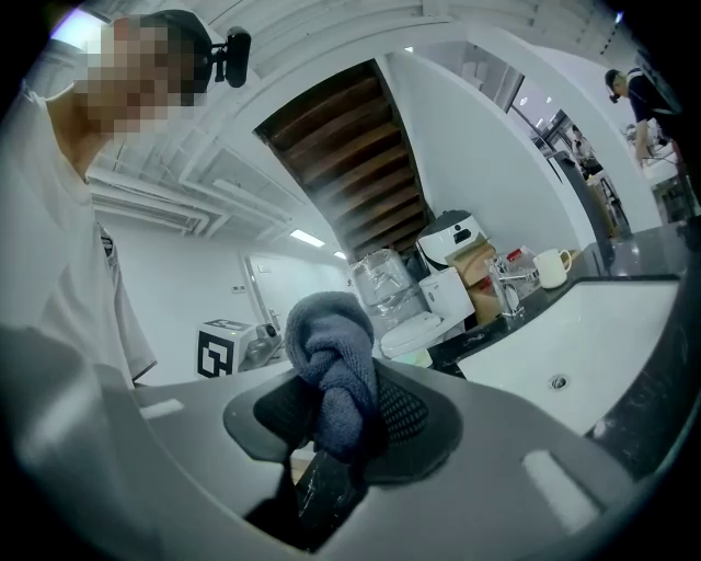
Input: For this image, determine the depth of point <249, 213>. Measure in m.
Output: Roughly 2.00 m from the viewpoint.
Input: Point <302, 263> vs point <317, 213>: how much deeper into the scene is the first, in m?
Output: Estimated 0.89 m.
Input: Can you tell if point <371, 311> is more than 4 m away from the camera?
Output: no
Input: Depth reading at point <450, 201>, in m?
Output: 1.51 m from the camera.
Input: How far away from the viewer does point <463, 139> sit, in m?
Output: About 0.84 m.
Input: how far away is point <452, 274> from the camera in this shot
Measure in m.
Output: Estimated at 0.95 m.
